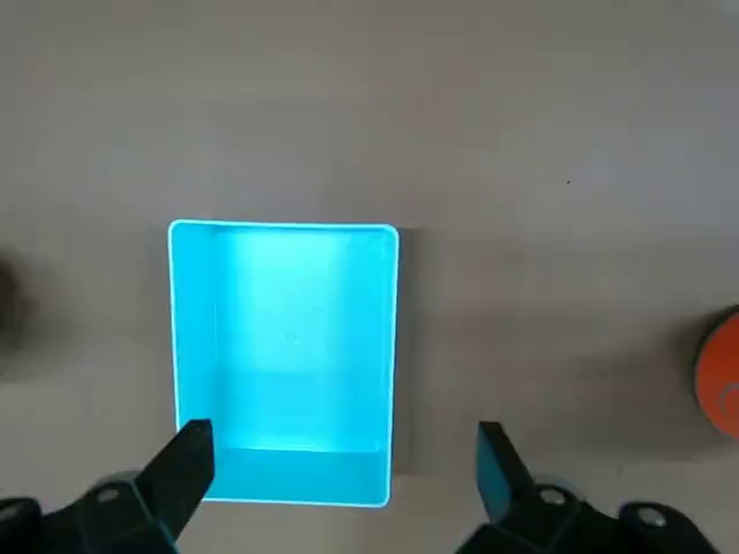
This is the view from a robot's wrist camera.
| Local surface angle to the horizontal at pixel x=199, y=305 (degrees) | 85 |
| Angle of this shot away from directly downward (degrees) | 8 |
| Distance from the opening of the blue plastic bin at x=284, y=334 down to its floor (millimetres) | 98 |
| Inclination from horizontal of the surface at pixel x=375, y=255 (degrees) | 2 |
